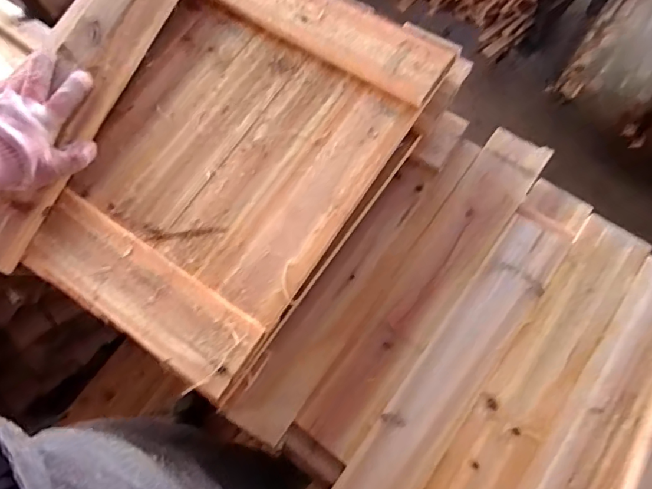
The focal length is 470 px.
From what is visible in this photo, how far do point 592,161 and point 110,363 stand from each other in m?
2.232

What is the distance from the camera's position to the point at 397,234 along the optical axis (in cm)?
63.1

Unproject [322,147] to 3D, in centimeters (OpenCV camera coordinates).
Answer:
(-0.4, -11.6, 56.7)

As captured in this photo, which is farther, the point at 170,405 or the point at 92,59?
the point at 170,405

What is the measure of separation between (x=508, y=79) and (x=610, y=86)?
2.122 ft

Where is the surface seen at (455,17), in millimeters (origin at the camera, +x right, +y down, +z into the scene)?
(677, -1184, 2467)

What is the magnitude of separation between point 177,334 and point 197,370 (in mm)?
44

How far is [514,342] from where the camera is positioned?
1.880ft

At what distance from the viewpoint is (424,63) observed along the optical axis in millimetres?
571

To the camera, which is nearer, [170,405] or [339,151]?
[339,151]

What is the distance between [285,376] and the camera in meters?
0.585

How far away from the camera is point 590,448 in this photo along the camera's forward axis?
532 millimetres

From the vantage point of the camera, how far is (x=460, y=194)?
643 millimetres

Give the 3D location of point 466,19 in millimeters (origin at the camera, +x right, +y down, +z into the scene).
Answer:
(720, -1160, 2436)

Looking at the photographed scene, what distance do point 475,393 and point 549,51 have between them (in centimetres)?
240.2

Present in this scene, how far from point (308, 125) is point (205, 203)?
0.155 m

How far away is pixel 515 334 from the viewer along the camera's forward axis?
1.890 feet

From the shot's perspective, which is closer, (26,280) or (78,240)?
(78,240)

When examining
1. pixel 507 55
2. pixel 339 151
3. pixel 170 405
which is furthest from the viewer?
pixel 507 55

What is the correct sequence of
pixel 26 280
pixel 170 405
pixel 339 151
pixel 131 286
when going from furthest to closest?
pixel 170 405 → pixel 26 280 → pixel 339 151 → pixel 131 286

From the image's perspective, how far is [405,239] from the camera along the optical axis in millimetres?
627

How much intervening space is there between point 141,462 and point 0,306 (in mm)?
834

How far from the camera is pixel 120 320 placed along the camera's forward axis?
19.76 inches
